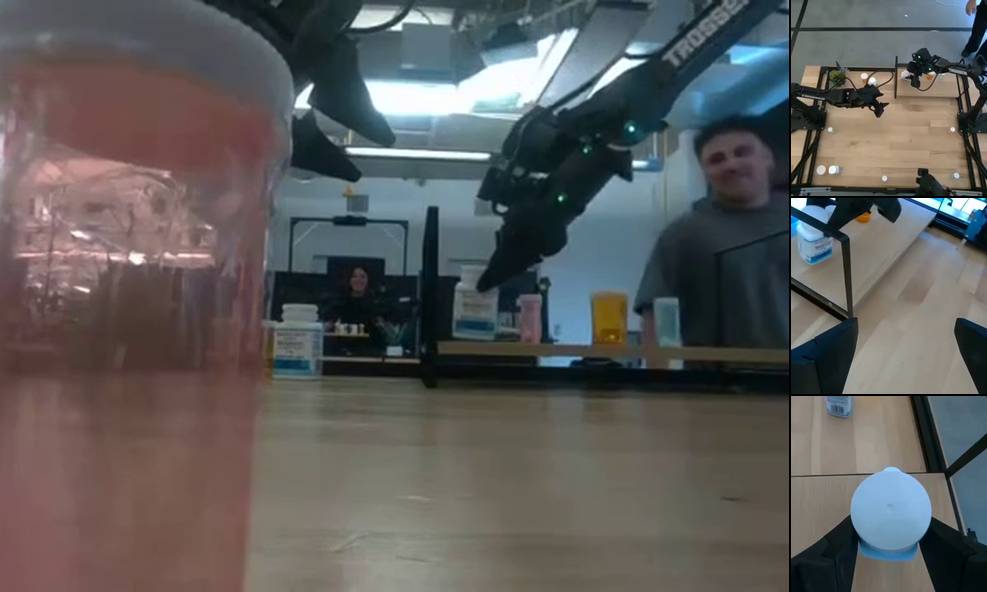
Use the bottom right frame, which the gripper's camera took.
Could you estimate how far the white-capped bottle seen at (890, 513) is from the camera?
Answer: roughly 0.082 metres
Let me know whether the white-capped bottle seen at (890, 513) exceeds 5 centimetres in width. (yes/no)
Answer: no
